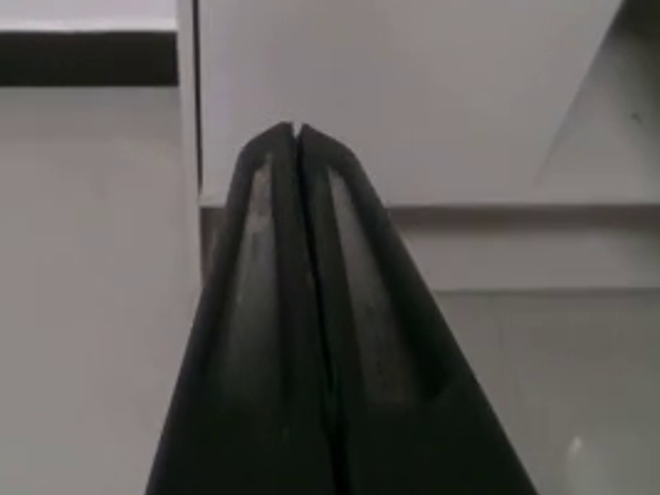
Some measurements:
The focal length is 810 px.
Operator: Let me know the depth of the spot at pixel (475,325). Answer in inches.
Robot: Approximately 23.2 in.
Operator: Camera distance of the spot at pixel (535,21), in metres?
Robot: Approximately 0.381 m.
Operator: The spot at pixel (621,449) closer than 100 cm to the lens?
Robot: Yes.
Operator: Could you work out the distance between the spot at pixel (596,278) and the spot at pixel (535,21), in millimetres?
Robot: Approximately 281 mm.
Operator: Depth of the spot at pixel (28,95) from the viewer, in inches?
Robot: Approximately 24.9 in.
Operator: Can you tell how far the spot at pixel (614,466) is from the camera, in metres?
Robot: Approximately 0.554 m.
